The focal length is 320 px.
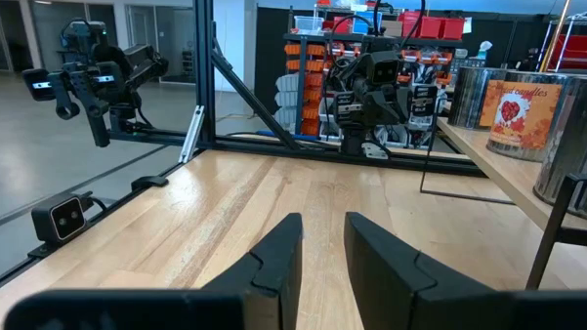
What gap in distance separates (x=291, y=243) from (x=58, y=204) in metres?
0.417

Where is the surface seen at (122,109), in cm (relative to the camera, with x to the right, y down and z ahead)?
(-44.6, -14.4, 81.4)

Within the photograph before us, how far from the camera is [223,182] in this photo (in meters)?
0.605

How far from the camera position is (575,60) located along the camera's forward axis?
11.743 feet

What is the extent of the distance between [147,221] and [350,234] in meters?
0.431

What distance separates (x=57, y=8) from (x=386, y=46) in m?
5.358

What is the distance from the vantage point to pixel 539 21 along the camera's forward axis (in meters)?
3.970

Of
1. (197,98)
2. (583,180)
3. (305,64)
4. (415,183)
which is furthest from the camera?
(305,64)

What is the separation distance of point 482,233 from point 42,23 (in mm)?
5708

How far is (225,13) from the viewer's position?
14.610 feet

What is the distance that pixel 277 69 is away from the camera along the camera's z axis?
430.0 centimetres

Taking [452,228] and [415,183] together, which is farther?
[415,183]

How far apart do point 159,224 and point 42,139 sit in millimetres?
3799

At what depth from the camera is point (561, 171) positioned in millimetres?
220

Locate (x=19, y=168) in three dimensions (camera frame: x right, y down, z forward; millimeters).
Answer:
(-2318, 29, 2604)

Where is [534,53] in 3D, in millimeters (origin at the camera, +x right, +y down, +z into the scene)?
(3009, -1394, 3914)

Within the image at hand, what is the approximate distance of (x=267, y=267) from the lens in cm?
6.5

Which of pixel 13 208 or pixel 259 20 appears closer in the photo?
pixel 13 208

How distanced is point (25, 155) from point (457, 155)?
3548 mm

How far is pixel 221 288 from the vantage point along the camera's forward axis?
56 millimetres

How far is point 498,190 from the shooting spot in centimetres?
63.5

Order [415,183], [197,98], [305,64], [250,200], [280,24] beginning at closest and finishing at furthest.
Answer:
[250,200]
[415,183]
[197,98]
[305,64]
[280,24]

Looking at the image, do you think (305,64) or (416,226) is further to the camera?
(305,64)
